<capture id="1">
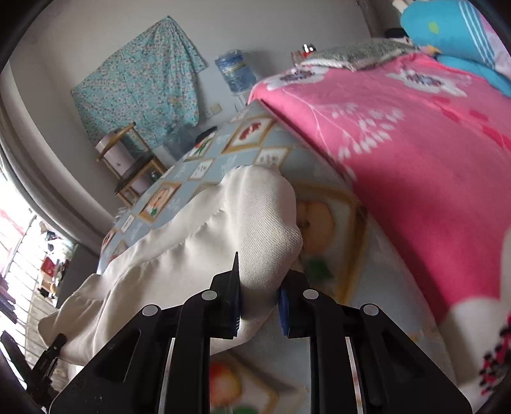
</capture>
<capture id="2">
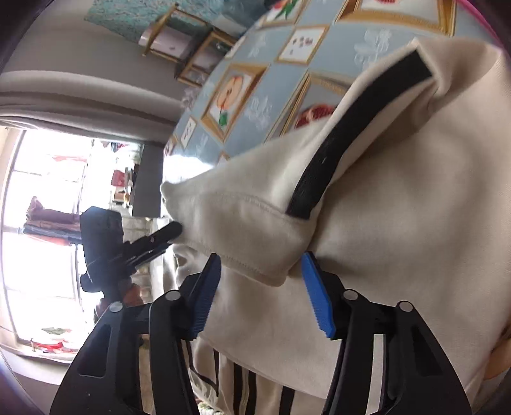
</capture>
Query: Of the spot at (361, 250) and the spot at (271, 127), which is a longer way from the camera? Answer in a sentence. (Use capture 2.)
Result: Of the spot at (361, 250) and the spot at (271, 127), the one with the larger depth is the spot at (271, 127).
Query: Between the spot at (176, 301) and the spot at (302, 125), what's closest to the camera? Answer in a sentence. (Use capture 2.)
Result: Out of the spot at (176, 301) and the spot at (302, 125), closest to the camera is the spot at (176, 301).
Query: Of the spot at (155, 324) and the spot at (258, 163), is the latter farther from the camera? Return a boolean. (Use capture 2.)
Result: True
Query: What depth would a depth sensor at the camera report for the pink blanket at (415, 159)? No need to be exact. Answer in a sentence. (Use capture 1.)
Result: The pink blanket at (415, 159) sits 17cm from the camera.
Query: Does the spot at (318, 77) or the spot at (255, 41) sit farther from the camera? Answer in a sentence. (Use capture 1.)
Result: Looking at the spot at (318, 77) and the spot at (255, 41), the one further back is the spot at (255, 41).
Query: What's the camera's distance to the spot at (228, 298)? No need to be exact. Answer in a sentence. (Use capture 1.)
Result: In camera coordinates, the spot at (228, 298) has a depth of 8cm.
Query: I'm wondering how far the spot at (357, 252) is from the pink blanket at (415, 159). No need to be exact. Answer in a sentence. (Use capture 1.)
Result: Measured in 3D, the distance from the pink blanket at (415, 159) to the spot at (357, 252) is 14cm.
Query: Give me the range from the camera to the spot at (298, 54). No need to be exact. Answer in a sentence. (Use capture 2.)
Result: The range from the camera to the spot at (298, 54) is 18cm.
